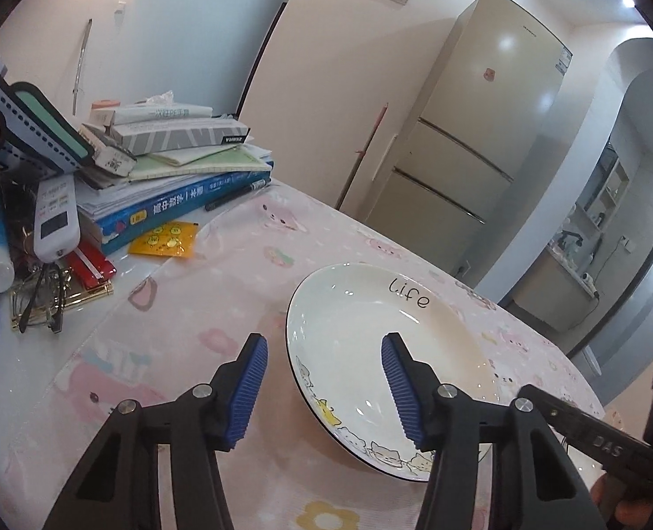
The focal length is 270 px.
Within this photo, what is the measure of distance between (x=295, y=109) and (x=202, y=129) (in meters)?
1.368

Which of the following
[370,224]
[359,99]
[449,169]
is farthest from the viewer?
[359,99]

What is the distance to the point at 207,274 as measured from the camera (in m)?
0.208

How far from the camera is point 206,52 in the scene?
2020 mm

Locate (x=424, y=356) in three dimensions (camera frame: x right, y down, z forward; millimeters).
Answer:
(95, 88, 240)

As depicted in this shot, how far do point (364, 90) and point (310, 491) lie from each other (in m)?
1.630

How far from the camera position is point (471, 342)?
23.9 centimetres

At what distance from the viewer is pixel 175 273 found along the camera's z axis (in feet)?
0.631

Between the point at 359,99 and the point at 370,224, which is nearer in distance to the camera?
the point at 370,224

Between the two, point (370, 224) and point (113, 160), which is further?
point (370, 224)

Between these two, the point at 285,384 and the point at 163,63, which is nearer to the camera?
the point at 285,384

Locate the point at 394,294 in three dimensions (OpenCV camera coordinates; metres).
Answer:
(0.069, 0.030, 0.269)

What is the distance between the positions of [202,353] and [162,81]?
2.870 metres

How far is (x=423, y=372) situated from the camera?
0.087 meters

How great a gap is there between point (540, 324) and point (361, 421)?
2.583m

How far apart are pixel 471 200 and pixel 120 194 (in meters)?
1.239

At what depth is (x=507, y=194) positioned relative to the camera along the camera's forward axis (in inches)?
53.21

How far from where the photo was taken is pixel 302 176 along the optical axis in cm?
162.2

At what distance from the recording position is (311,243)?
0.311 metres

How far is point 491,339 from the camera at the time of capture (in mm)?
319

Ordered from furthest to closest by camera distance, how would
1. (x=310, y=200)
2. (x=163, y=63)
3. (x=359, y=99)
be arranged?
1. (x=163, y=63)
2. (x=359, y=99)
3. (x=310, y=200)

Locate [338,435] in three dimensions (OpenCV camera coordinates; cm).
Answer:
(0.6, 8.9, 12.1)

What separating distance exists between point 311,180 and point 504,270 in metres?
1.277
